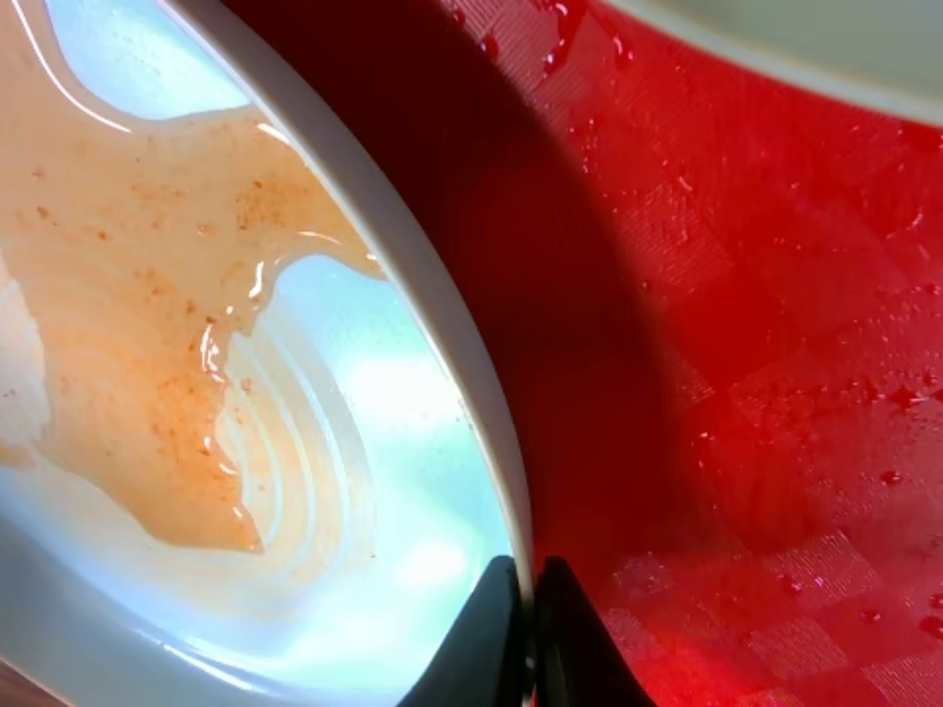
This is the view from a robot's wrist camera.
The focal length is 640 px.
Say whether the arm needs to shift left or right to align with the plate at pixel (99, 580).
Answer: left
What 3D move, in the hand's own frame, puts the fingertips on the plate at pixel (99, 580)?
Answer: left: 3.9 inches, down: 1.5 inches, forward: 1.5 inches
